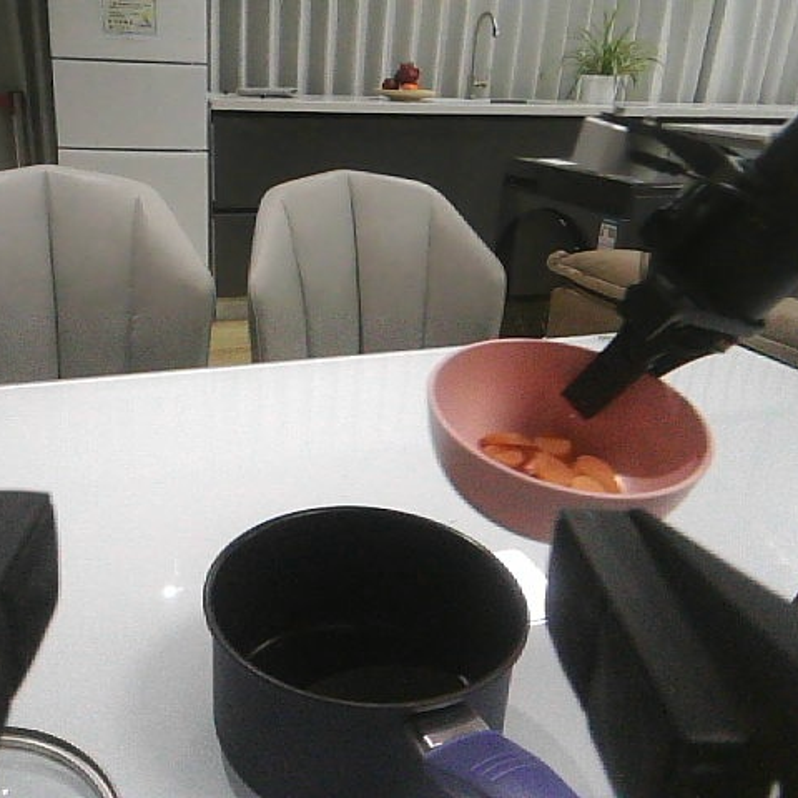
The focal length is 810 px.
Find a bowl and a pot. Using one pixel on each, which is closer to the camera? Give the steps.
Bowl: pixel (497, 386), depth ≈ 43.5 cm
Pot: pixel (368, 627), depth ≈ 52.1 cm
Comparison: 43.5 < 52.1
Closer: bowl
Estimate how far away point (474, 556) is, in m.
0.463
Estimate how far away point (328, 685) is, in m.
0.486
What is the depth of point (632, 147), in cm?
38.0
